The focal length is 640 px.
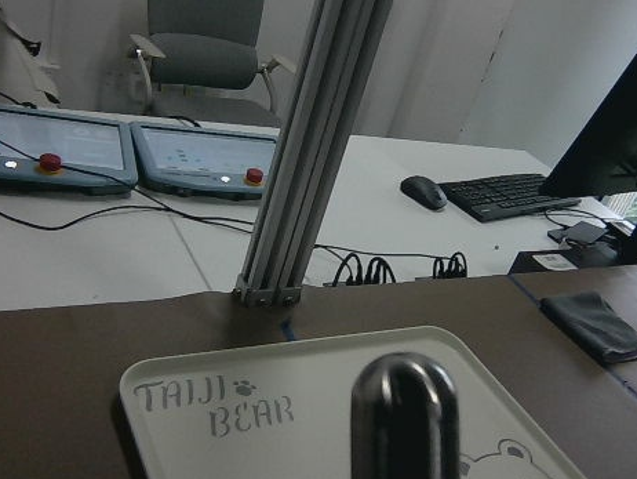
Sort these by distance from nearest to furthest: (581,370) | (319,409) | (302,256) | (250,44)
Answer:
(319,409) → (302,256) → (581,370) → (250,44)

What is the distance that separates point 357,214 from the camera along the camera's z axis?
46.75 inches

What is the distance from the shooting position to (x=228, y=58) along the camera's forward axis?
237.2 centimetres

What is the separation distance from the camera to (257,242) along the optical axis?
65.7 centimetres

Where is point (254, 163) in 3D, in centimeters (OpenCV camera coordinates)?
(-11.7, -13.9, 118.3)

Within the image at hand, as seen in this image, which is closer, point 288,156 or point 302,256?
point 288,156

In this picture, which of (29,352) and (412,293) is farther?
(412,293)

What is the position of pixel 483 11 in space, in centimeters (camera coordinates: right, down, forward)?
(62.9, -87.0, 239.6)

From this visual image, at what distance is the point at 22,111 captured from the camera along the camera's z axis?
109.7 cm

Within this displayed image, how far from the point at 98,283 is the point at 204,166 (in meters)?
0.356

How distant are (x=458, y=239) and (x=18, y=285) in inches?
30.02

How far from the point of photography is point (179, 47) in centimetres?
226.8

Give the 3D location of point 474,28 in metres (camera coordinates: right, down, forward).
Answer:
(0.605, -0.817, 2.430)

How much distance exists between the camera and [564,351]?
0.799 m

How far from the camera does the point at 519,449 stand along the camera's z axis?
62.1cm

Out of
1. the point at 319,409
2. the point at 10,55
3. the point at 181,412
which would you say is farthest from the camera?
the point at 10,55

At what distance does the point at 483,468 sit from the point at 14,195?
0.728 meters

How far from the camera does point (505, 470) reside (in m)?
0.593

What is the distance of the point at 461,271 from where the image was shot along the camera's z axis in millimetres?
983

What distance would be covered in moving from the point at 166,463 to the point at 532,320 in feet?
1.736

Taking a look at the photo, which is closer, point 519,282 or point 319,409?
point 319,409

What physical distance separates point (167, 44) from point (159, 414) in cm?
193.6

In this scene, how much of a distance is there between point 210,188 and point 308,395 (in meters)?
0.545
